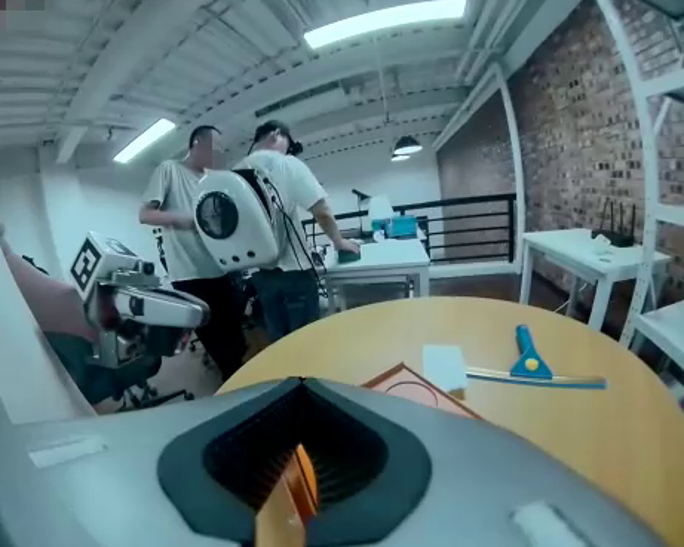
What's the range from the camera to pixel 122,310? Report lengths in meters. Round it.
0.17 m
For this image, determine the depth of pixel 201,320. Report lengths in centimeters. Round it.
21 cm
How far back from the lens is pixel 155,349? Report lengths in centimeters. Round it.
21 cm
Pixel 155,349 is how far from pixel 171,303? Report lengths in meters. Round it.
0.09 m
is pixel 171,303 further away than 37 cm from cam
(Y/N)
N
